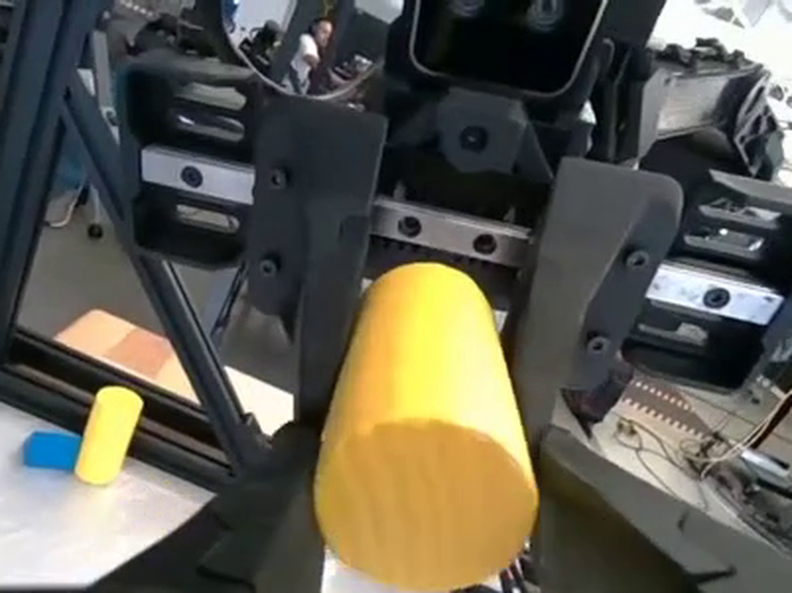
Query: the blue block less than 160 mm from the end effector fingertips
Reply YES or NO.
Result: NO
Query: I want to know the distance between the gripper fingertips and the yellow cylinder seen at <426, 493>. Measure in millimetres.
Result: 25
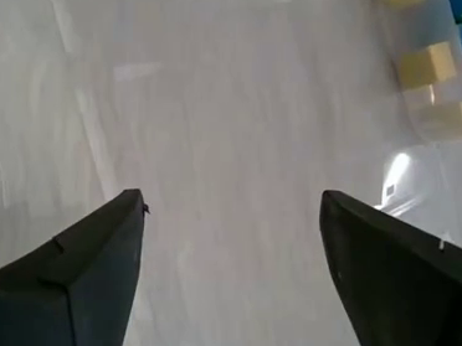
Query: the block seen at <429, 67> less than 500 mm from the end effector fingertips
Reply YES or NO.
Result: YES
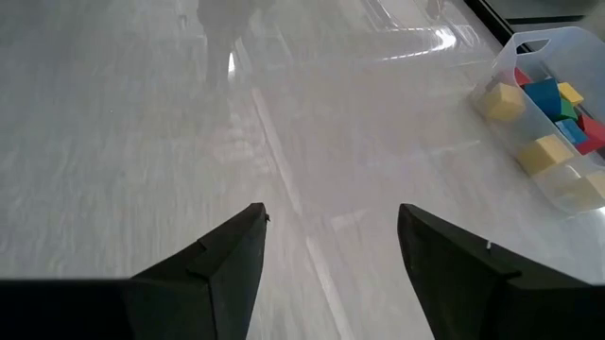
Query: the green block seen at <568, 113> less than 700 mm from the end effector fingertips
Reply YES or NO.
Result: YES
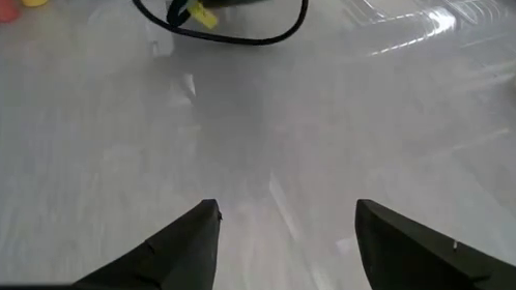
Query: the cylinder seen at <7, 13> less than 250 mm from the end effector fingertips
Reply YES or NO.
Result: NO
